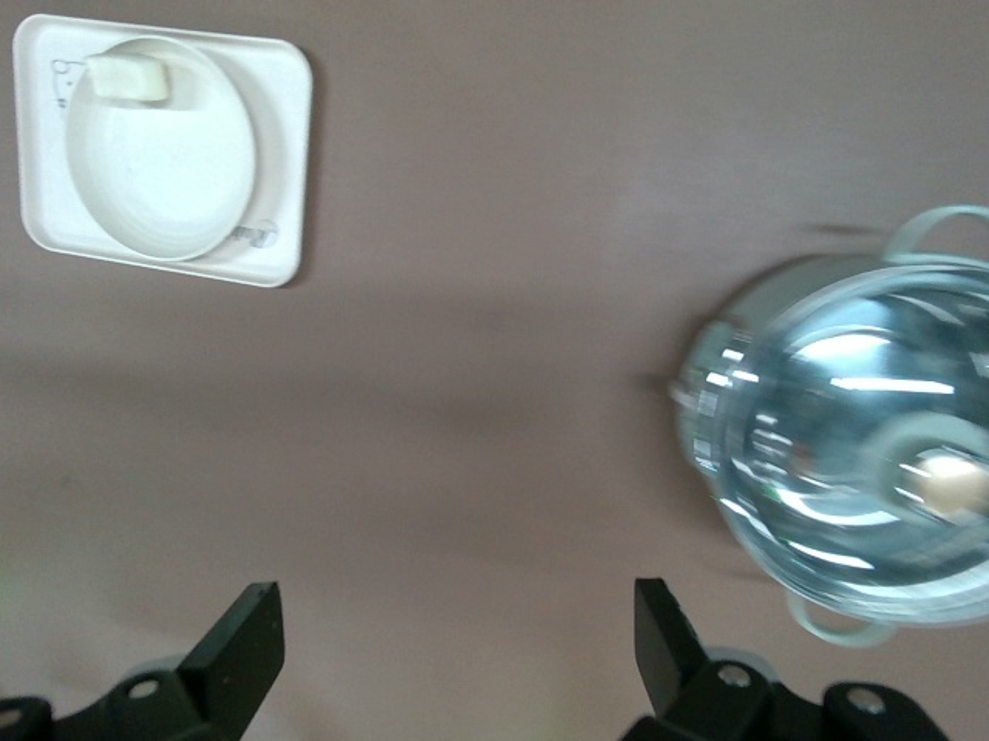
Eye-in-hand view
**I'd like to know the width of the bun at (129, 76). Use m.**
0.038 m.

